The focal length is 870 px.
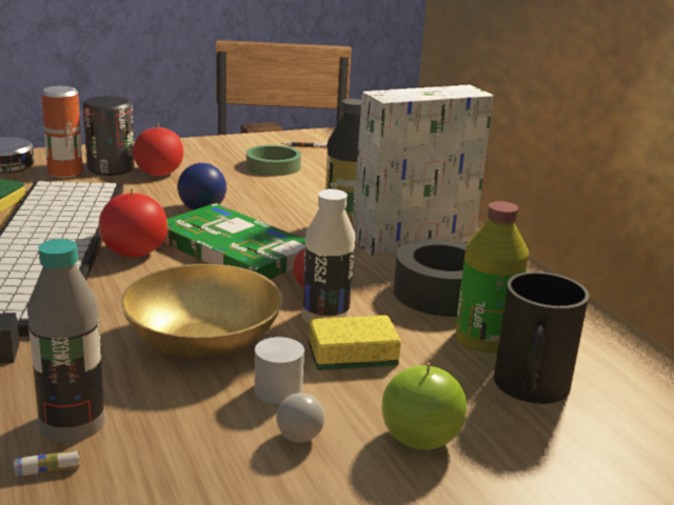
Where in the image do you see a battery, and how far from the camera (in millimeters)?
[45,463], 703 millimeters

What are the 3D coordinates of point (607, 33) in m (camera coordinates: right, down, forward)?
(0.380, -0.309, 1.225)

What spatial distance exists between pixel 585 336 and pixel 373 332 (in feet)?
0.83

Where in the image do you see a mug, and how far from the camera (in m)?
[540, 337], 0.786 m

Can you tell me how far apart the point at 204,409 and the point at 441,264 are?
1.285ft

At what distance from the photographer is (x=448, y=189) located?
1148 millimetres

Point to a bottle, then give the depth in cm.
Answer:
(65, 346), 71.0 cm

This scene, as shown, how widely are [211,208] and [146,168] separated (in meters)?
0.20

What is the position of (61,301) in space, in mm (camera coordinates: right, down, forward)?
(-221, 39, 700)

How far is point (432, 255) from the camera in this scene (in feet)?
3.50

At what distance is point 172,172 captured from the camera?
1.37 m

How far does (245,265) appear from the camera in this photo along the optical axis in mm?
1041

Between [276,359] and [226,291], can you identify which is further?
[226,291]

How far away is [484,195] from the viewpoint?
5.118 feet

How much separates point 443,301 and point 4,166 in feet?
2.45

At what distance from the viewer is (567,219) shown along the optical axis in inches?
53.37

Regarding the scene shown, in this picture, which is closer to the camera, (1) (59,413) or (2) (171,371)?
(1) (59,413)

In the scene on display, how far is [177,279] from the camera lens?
0.96 metres

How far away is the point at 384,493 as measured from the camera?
2.325 ft

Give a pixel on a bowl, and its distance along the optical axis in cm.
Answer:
[201,309], 95.8 cm

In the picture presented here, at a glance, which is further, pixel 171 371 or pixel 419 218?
pixel 419 218
